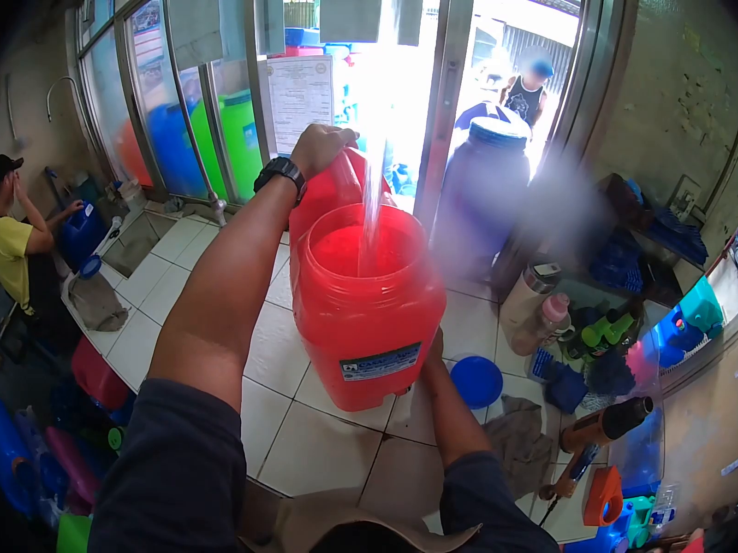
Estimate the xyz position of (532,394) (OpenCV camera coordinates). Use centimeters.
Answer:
(37.3, 27.4, 53.1)

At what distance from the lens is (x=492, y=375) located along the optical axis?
530 millimetres

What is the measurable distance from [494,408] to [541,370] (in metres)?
0.162

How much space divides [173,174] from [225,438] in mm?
1156

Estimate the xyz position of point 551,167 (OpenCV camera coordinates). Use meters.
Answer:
(0.368, -0.222, 0.457)

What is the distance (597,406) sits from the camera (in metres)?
0.488

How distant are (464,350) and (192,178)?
3.637 feet

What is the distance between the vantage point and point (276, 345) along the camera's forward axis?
623 millimetres

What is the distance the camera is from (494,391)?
52.4cm

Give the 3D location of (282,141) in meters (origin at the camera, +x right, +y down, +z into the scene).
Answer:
(-0.235, -0.360, 0.672)

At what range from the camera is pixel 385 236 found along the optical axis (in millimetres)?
269

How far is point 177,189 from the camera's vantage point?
0.929 metres

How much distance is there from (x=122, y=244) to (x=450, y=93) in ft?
4.615

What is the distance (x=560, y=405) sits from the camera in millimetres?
504

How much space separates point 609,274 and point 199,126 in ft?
4.162

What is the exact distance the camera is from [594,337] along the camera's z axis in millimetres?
512

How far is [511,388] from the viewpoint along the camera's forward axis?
21.54 inches
